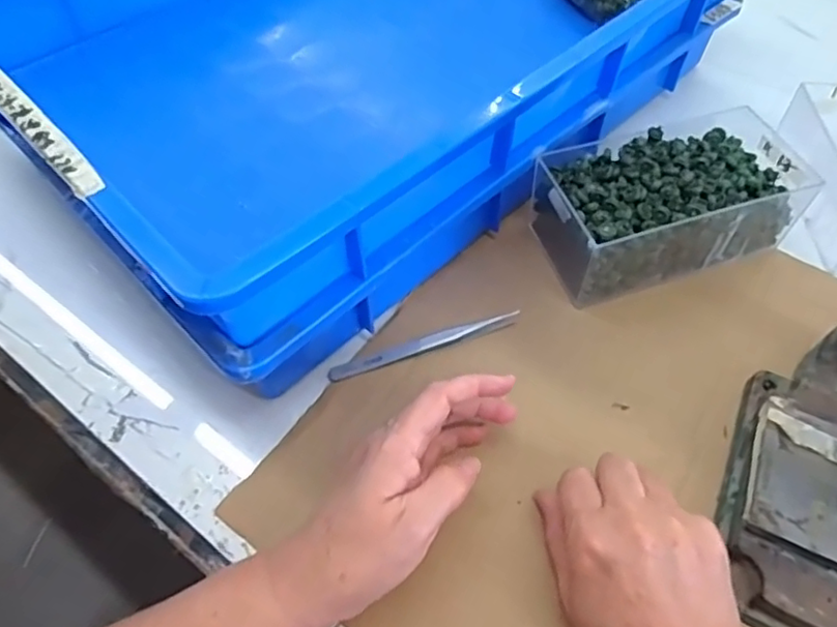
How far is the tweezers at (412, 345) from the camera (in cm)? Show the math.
Edges: (327, 377), (518, 315)
Physical size across the view ≈ 13.3 cm
Size in the image = √((518 - 327)² + (377 - 315)²) = 201 px
Focal length ≈ 630 px
Depth = focal length · physical size / size in the image = 630 · 13.3 / 201 = 41.7 cm
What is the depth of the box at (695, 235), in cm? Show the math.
Edges: (538, 240), (799, 157)
Physical size across the view ≈ 20.0 cm
Size in the image = √((799 - 538)² + (240 - 157)²) = 274 px
Depth = focal length · physical size / size in the image = 630 · 20.0 / 274 = 46.0 cm
